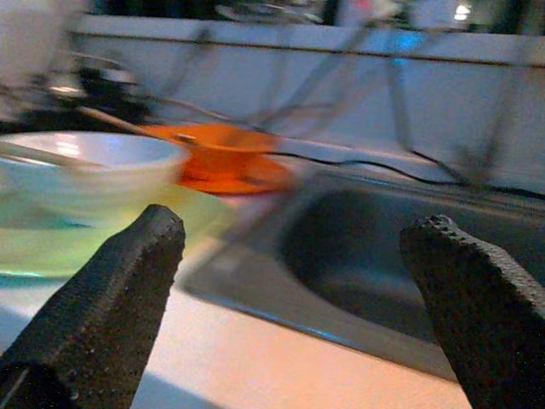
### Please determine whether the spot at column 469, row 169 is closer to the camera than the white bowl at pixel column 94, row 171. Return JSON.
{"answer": false}

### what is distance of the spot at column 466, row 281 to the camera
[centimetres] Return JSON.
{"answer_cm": 7.5}

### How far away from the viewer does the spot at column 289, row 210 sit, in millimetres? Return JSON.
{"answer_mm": 403}

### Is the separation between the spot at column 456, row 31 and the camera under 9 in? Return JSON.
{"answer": false}

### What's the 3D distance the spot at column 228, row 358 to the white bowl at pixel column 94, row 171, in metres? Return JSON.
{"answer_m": 0.160}

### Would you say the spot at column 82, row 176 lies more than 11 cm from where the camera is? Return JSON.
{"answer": true}

